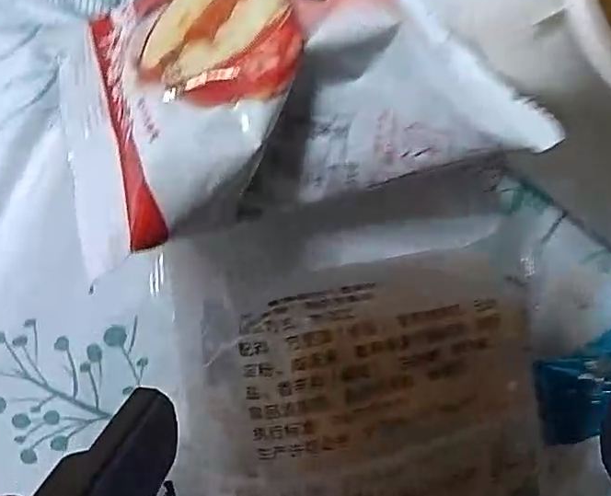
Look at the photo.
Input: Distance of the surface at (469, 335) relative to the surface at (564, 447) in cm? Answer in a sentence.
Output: I'd say 10.5 centimeters.
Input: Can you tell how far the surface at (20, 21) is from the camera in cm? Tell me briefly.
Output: Roughly 15.5 centimeters.
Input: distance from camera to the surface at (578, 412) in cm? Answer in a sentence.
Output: The surface at (578, 412) sits about 18.7 centimeters away.
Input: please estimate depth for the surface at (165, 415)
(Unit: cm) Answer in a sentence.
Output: I'd estimate 10.8 centimeters.
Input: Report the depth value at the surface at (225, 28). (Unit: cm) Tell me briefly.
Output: Close to 11.5 centimeters.
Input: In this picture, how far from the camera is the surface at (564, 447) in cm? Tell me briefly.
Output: Close to 20.8 centimeters.
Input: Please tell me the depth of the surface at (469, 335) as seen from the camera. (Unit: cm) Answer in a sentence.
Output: The depth is 14.6 centimeters.
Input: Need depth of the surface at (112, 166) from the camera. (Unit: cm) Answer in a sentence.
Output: It's 11.2 centimeters away.
